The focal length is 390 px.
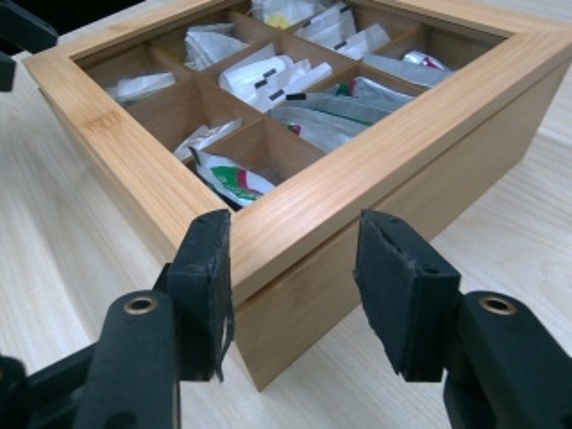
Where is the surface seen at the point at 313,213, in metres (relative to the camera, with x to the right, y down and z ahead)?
(0.009, 0.000, 0.135)

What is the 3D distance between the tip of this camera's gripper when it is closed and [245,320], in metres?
0.04

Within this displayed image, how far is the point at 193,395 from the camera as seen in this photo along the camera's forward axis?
0.608 ft

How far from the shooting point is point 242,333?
13.7 centimetres

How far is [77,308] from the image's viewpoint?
22.1 centimetres

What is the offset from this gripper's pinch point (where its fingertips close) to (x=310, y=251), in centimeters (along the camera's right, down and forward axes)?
(0.8, 0.5, 3.1)

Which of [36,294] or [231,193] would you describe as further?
[36,294]

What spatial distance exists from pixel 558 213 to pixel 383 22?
16.8cm

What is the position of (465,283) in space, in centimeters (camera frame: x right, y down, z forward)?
(9.6, 3.7, 21.4)

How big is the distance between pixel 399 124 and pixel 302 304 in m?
0.09

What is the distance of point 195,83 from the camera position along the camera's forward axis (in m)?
0.24

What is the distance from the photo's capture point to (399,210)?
17.4cm

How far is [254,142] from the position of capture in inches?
7.95

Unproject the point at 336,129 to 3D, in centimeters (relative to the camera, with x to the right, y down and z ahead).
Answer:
(2.5, -4.1, 19.2)

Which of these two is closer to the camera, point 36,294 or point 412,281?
point 412,281

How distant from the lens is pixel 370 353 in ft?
0.64

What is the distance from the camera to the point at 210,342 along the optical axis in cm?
7.3

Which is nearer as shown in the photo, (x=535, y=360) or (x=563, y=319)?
(x=535, y=360)

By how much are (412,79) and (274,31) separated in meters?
0.11

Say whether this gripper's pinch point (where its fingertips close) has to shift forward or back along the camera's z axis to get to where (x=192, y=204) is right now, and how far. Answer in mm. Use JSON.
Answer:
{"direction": "forward", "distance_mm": 27}

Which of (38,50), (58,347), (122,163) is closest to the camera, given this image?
(122,163)

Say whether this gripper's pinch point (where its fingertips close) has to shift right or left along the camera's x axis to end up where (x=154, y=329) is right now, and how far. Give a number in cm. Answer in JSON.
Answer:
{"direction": "left", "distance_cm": 2.2}

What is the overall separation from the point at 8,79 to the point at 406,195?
9.18 inches

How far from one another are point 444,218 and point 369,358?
91mm

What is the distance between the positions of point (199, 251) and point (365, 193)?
0.08 m

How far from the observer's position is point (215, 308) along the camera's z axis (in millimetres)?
73

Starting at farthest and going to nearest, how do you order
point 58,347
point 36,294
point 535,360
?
point 36,294
point 58,347
point 535,360
